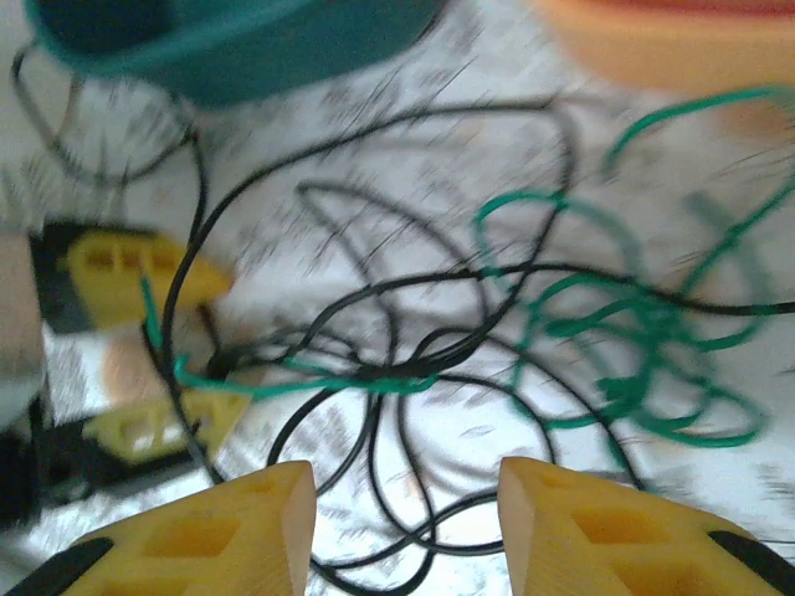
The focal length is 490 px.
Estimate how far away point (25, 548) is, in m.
0.275
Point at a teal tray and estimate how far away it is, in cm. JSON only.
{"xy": [216, 52], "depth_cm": 15.8}
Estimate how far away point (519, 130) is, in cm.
17.3
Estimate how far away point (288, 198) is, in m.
0.211
